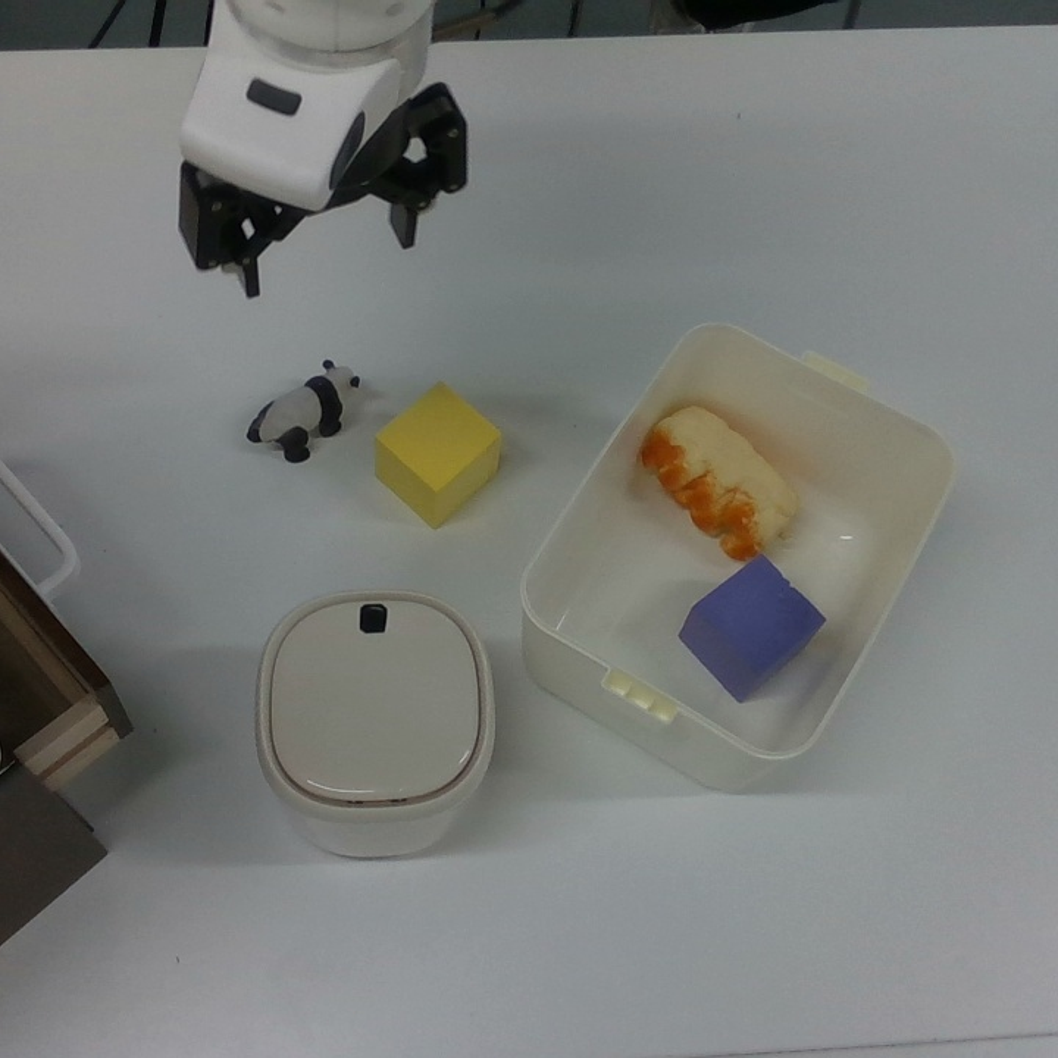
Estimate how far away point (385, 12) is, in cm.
49.9
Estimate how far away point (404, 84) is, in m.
0.547
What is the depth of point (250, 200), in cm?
65.5
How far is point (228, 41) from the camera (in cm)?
51.8
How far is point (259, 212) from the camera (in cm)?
65.6
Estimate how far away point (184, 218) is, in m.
0.652
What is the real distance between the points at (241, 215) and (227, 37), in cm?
15.6
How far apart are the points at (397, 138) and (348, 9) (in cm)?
10.8
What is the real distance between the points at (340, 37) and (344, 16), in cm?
0.9
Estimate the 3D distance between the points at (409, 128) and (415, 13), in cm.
13.0
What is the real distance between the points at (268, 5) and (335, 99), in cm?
4.3
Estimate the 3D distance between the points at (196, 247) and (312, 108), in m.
0.153
